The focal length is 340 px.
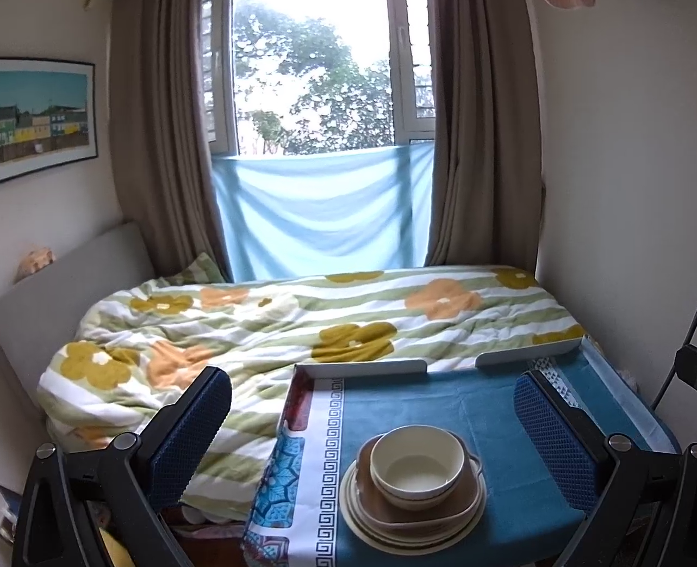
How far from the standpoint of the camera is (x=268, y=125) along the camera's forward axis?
1.838m

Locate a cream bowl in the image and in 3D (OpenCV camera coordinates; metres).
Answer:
[418,466], at (0.105, 0.289, 0.465)

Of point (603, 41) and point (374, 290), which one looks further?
point (374, 290)

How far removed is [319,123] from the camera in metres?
1.822

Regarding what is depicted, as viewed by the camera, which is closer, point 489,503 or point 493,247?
point 489,503

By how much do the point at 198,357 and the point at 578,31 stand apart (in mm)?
2173

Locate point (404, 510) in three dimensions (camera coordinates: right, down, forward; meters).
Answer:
(0.071, 0.311, 0.377)

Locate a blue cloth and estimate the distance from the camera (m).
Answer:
[407, 405], 0.661 m

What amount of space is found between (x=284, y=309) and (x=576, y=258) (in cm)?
138.3

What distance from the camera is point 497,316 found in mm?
1290

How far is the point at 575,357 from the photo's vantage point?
2.270 feet

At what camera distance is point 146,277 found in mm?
1759

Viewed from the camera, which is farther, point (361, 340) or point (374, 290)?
point (374, 290)

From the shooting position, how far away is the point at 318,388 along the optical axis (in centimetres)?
73.8

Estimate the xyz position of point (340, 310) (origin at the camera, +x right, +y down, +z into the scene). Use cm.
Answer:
(-3.8, 12.1, 148.5)

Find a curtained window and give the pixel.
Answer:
(315, 62)

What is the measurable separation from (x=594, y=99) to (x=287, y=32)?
5.815 ft

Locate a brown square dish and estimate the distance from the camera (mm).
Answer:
[429, 511], 375 mm

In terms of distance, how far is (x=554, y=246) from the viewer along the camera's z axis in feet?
5.055

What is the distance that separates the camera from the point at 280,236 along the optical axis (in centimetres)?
193.6

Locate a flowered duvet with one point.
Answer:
(266, 334)

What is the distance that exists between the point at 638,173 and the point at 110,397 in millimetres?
1947
